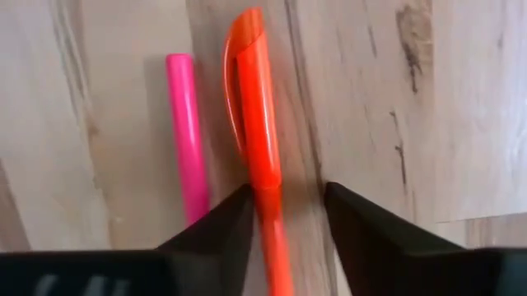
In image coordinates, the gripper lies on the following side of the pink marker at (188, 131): right.
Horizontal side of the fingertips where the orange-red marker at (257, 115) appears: left
